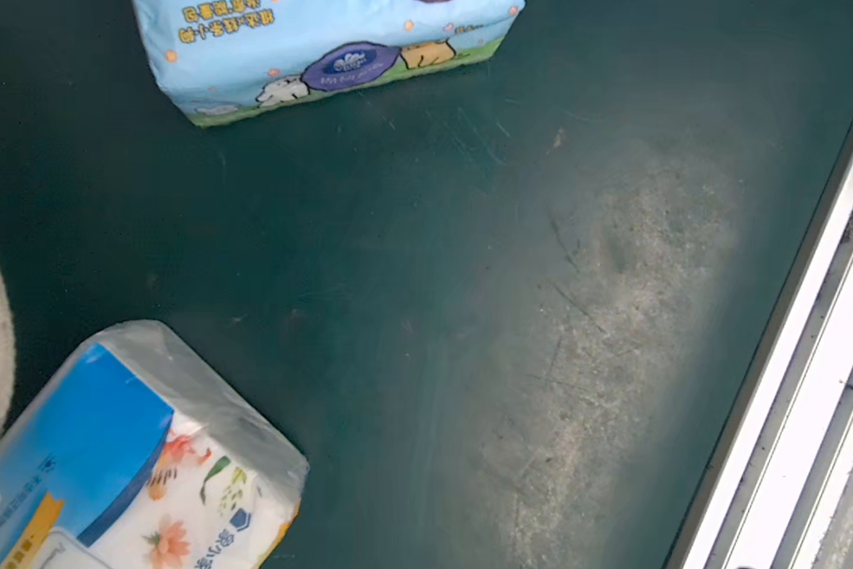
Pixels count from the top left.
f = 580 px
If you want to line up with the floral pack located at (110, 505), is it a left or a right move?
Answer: Hmm, left.
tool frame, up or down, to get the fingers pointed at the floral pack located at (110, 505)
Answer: It's down.
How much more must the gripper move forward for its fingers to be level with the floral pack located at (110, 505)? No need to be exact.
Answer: 0.06 metres or so.
